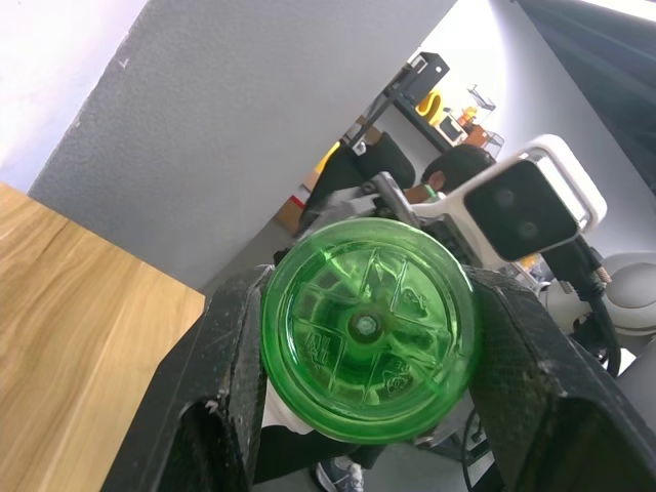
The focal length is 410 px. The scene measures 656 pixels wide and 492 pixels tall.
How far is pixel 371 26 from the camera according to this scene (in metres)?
0.696

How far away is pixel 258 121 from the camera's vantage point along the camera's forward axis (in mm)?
733

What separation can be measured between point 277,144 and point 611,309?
61.5 cm

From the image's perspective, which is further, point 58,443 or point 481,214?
point 58,443

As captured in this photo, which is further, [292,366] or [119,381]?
[119,381]

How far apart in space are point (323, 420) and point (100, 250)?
51.3 centimetres

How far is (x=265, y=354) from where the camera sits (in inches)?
3.25

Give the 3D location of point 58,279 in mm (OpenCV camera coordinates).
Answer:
(-283, 37, 427)

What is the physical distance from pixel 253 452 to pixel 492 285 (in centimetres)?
5.6

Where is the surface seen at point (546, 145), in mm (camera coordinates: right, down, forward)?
(94, -42, 172)

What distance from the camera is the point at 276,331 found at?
8.4 centimetres

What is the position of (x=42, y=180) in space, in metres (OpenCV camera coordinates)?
(-0.493, -0.110, 0.701)

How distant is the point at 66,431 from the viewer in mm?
315

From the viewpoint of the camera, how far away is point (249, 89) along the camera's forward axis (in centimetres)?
69.5

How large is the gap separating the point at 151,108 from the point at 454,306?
2.345ft

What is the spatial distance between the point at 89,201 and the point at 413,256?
80.2cm

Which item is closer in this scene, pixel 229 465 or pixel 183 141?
pixel 229 465

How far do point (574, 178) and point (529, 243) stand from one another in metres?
0.032

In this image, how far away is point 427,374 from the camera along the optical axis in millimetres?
81

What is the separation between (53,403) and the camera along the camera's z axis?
0.326 m

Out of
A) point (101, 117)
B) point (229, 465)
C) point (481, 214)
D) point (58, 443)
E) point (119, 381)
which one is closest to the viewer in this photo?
point (229, 465)

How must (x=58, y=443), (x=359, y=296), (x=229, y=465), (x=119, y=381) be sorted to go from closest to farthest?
(x=229, y=465)
(x=359, y=296)
(x=58, y=443)
(x=119, y=381)

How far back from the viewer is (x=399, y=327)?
0.085m
